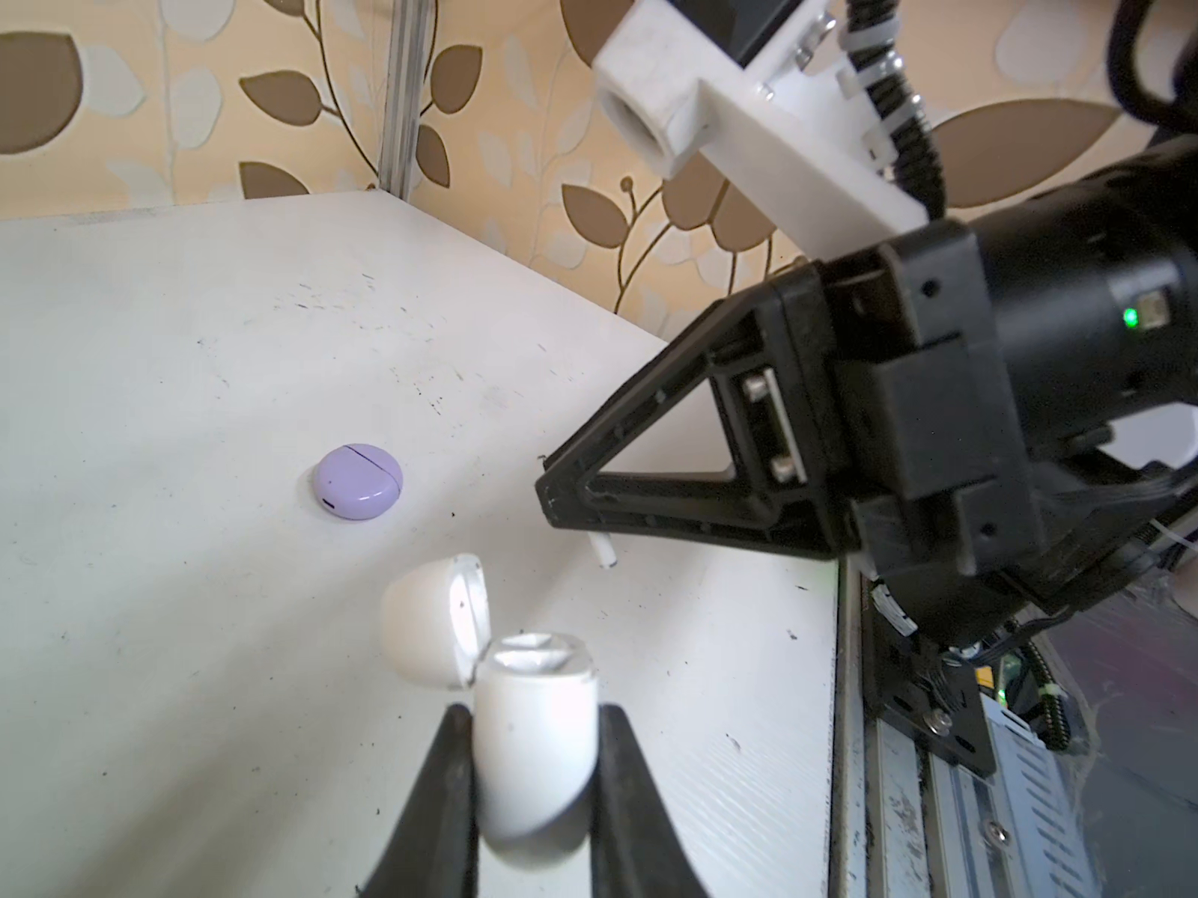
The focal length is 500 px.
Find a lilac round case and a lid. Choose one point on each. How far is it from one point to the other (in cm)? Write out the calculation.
Lilac round case: at (359, 475), depth ≈ 29.2 cm
Lid: at (434, 600), depth ≈ 8.6 cm
Difference in the image plane ≈ 8.6 cm
Depth difference = 29.2 − 8.6 = 20.6 cm
Straight-line distance = √(difference in the image plane² + depth difference²) = √(8.6² + 20.6²) = 22.3 cm
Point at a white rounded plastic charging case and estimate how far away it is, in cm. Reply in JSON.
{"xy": [529, 678], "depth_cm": 7.5}
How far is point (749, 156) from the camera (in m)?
0.126
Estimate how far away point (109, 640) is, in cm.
21.2
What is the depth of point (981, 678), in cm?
33.4
